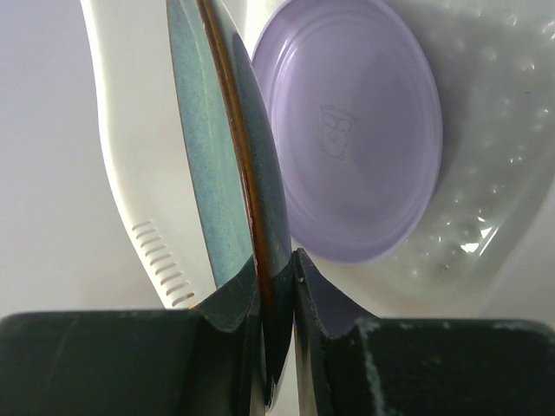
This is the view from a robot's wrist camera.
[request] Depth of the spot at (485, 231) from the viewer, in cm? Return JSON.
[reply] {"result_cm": 20.1}
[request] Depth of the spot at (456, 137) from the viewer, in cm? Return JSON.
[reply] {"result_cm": 19.9}
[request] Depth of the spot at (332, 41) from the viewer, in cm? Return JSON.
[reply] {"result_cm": 24.5}
